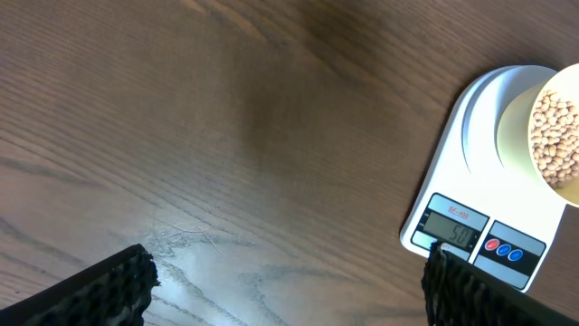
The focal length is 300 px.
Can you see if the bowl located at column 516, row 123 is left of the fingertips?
nope
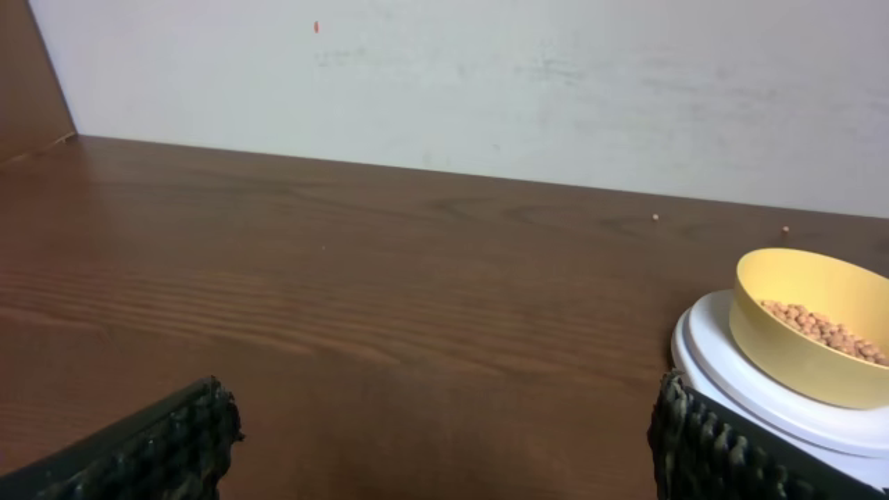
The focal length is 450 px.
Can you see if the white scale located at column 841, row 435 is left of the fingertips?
nope
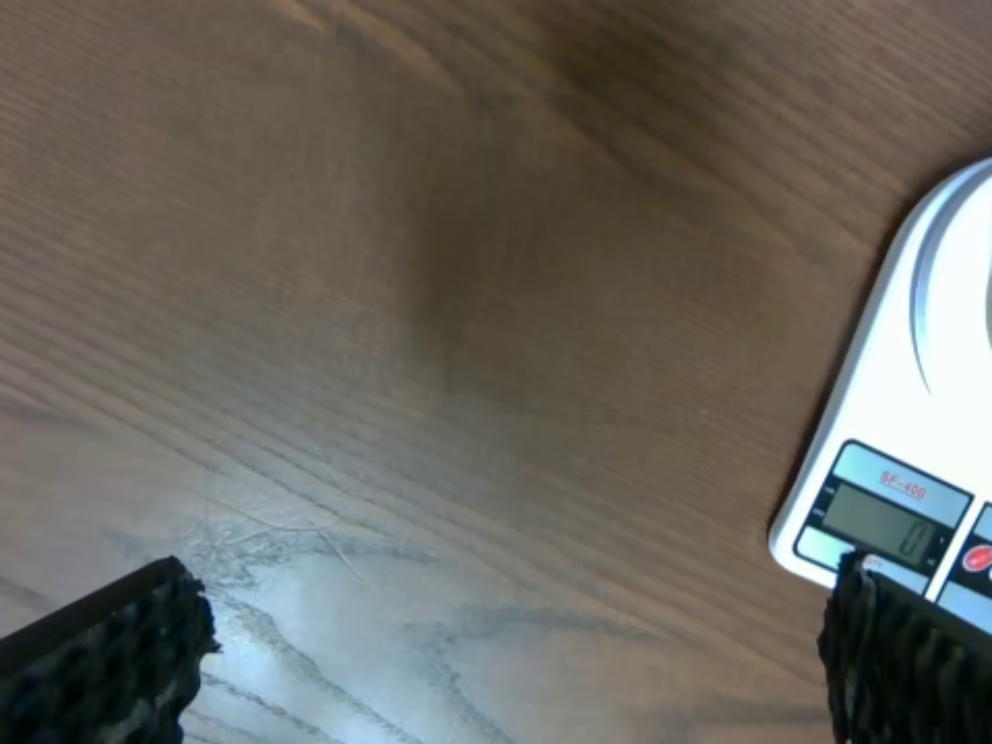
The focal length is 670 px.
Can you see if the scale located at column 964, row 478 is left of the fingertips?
nope
